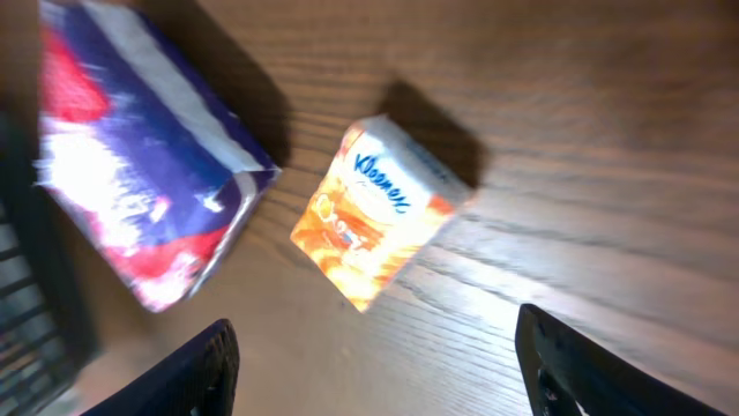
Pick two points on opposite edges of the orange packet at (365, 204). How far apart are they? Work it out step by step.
True span ~ 4.9 cm
Edges: (329, 171), (416, 251)
Span in pixels = sqrt((416 - 329)**2 + (251 - 171)**2) = 118 px
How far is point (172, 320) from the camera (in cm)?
34.8
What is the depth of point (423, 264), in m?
0.18
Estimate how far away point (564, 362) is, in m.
0.07
